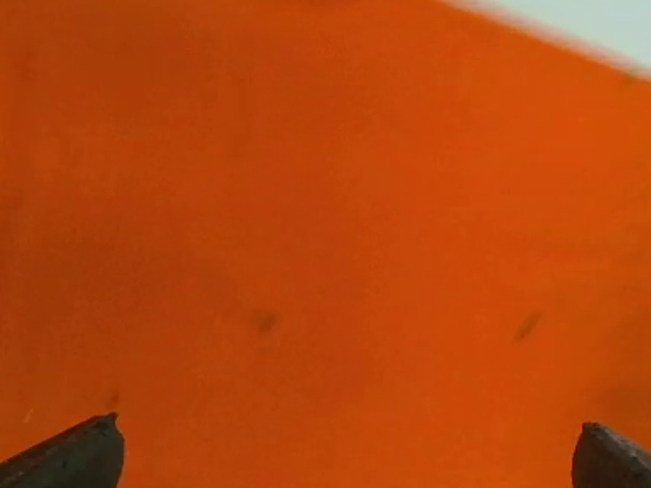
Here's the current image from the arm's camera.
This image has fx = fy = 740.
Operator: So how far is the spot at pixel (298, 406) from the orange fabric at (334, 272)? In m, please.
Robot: 0.06 metres or so.
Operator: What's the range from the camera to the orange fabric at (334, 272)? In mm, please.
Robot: Looks like 318 millimetres.
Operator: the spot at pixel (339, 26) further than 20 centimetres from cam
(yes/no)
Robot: Yes.
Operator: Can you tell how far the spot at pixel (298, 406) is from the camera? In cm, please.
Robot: 32 centimetres.
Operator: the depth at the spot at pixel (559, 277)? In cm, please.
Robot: Somewhere near 39 centimetres.
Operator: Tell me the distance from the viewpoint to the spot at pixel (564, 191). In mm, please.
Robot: 384 millimetres from the camera.
